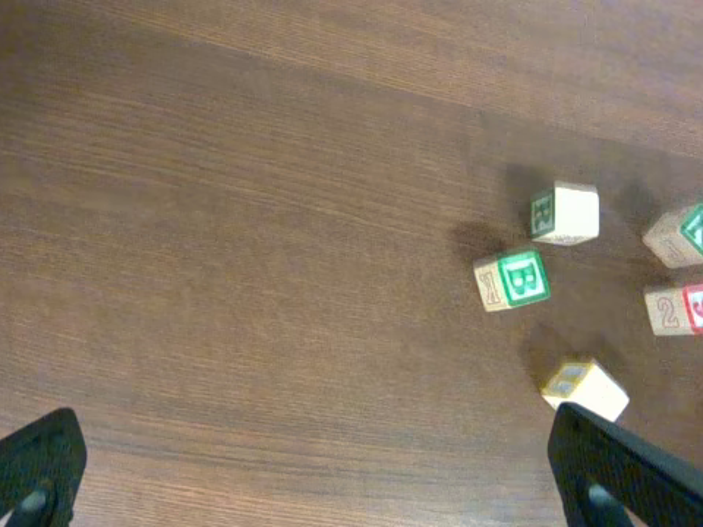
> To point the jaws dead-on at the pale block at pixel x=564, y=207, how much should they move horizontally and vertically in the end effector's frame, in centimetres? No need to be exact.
Right 16 centimeters, down 3 centimeters
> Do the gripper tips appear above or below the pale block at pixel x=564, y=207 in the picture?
Below
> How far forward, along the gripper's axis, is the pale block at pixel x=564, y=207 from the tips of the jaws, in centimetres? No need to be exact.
22 centimeters
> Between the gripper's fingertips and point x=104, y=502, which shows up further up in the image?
The gripper's fingertips
